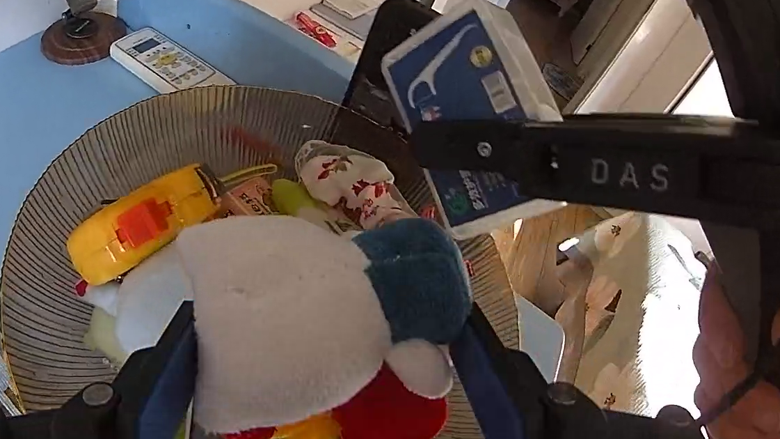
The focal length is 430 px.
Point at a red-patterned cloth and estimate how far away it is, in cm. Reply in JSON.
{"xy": [348, 180], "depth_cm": 22.3}
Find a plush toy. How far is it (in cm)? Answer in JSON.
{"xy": [299, 316], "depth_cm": 9.6}
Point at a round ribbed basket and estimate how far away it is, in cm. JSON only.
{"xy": [49, 274], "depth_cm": 17.3}
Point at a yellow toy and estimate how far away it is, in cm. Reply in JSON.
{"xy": [146, 219], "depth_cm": 16.8}
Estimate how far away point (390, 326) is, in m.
0.100
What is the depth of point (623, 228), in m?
1.016
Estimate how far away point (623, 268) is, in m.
0.899
